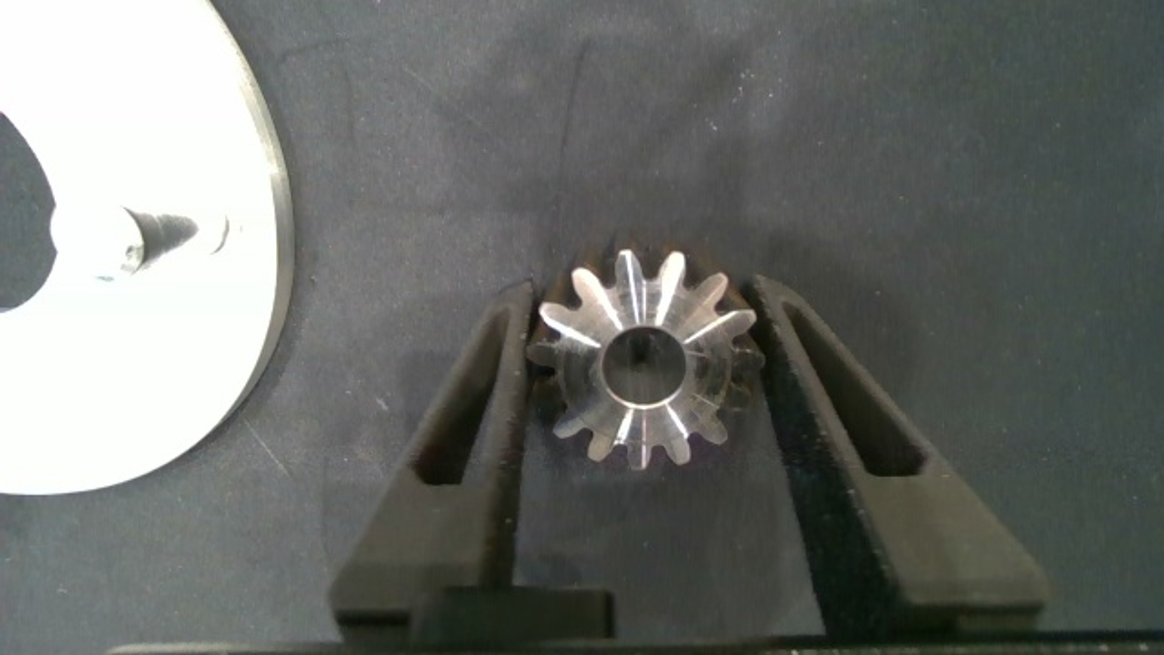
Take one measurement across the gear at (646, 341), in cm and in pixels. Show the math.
Physical size ≈ 4.1 cm
Edge pixels: (594, 459), (684, 259)
Size in the image = √((684 - 594)² + (459 - 259)²) = 219 px
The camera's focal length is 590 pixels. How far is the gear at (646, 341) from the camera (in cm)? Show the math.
Depth = focal length × physical size / size in the image = 590 × 4.1 / 219 = 11.0 cm
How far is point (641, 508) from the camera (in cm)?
14.2
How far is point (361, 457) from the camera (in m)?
0.141
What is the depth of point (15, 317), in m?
0.126
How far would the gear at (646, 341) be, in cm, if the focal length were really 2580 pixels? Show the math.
Depth = focal length × physical size / size in the image = 2580 × 4.1 / 219 = 48.3 cm
